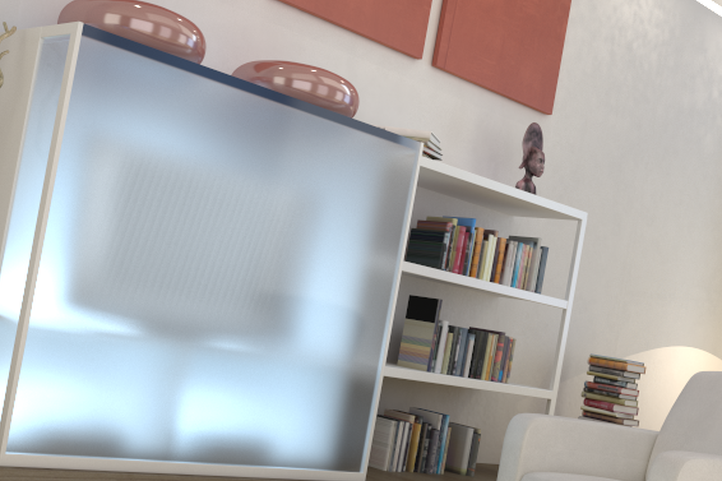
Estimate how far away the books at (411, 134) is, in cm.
517.2
